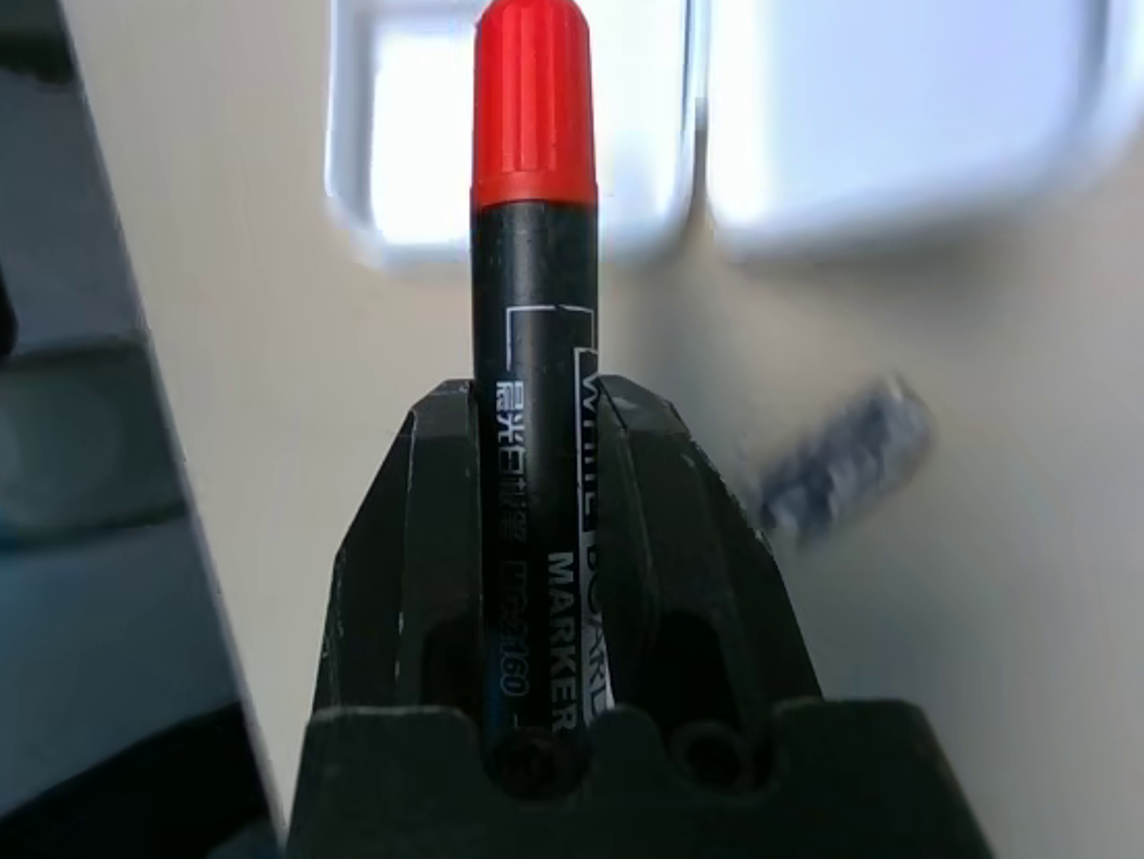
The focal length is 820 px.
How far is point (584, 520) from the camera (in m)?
0.11
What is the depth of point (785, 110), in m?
0.17
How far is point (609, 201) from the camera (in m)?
0.20
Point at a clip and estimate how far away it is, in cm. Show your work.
Position in the image: (836, 460)
Edges: (813, 428), (872, 508)
Span in the image = √((872 - 813)² + (508 - 428)²) = 99 px
Real span ≈ 2.3 cm
Distance from the camera = focal length × real span / span in the image = 820 × 2.3 / 99 = 19.1 cm
